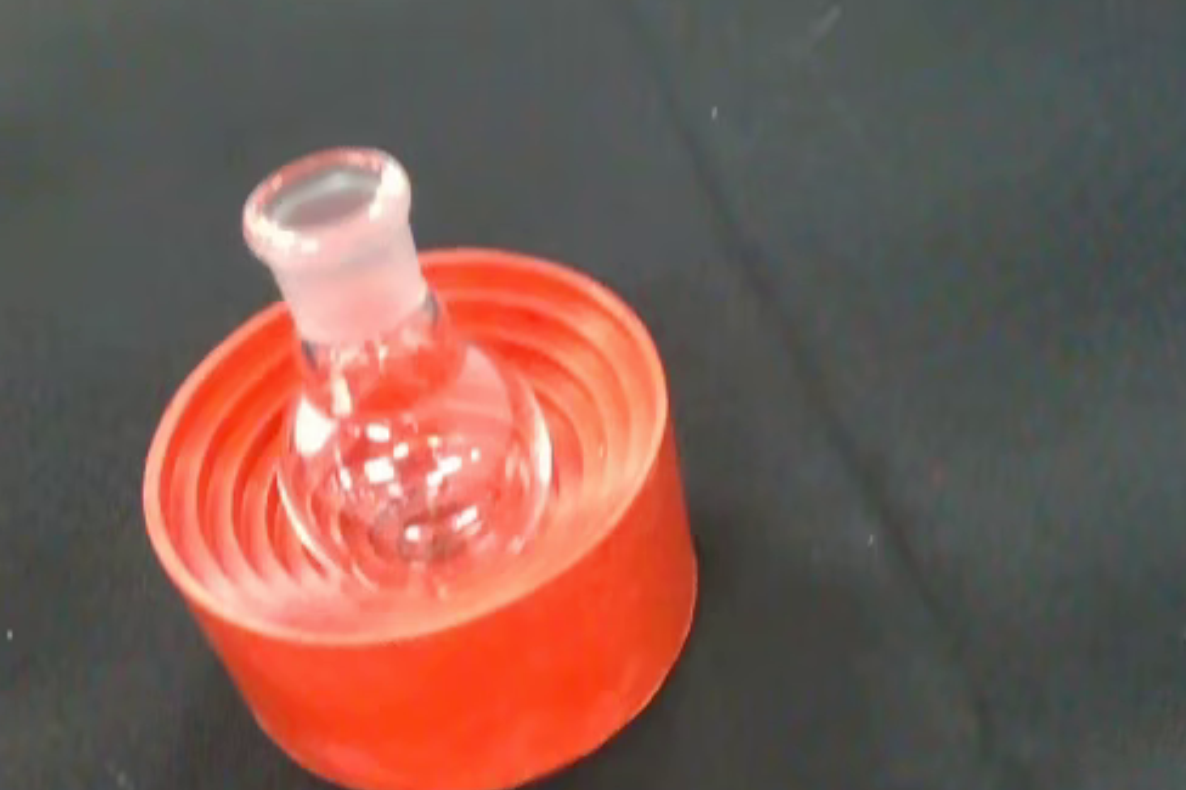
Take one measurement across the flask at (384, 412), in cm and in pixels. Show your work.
True span ≈ 7.5 cm
Edges: (256, 189), (476, 572)
Span in the image = √((476 − 256)² + (572 − 189)²) = 442 px
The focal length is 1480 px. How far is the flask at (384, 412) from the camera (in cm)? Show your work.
Depth = focal length × true span / span in the image = 1480 × 7.5 / 442 = 25.1 cm
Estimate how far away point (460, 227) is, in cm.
36.6
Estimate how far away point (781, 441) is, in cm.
30.5
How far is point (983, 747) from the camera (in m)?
0.26
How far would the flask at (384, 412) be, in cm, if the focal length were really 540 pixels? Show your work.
Depth = focal length × true span / span in the image = 540 × 7.5 / 442 = 9.2 cm
